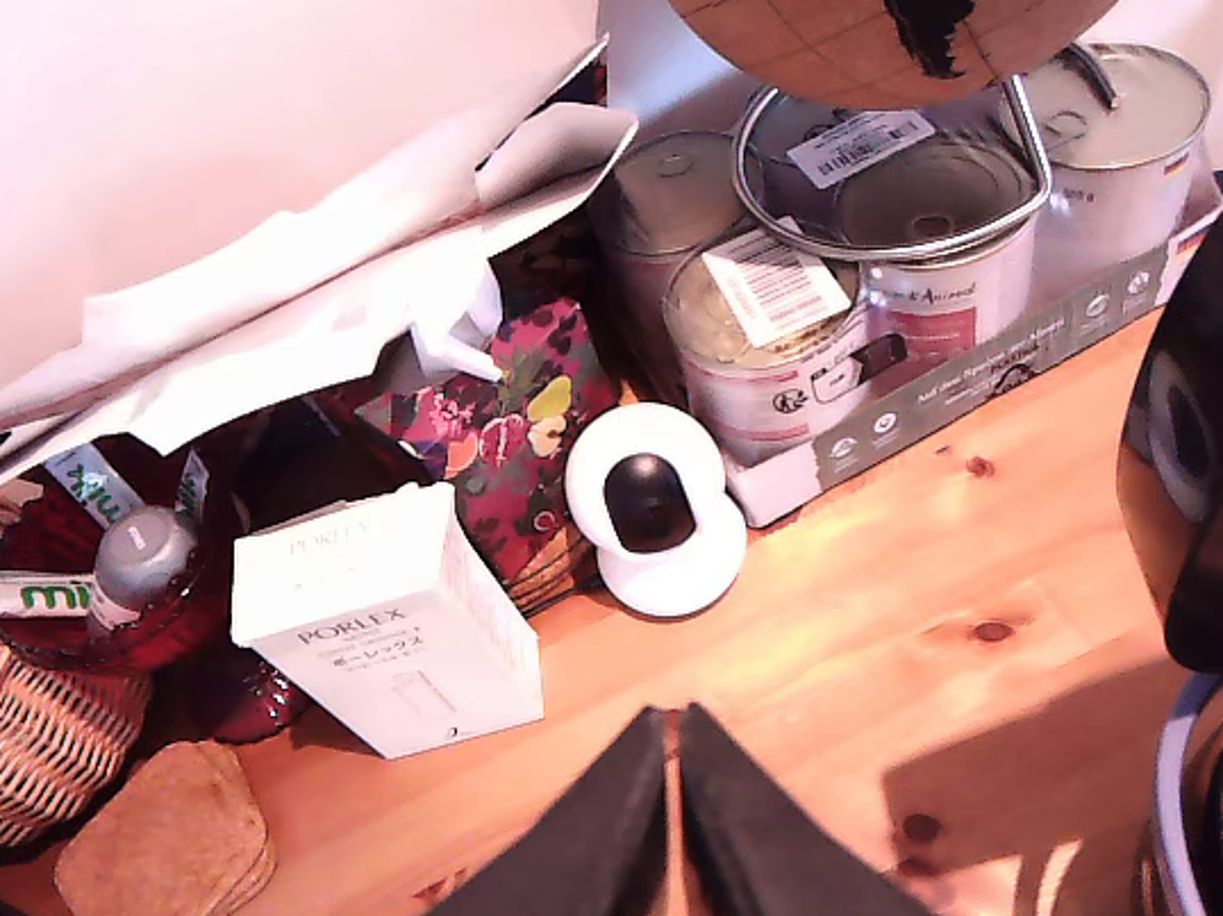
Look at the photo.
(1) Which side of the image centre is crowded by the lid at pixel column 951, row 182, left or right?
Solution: Right
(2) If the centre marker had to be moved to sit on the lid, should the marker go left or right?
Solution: Right
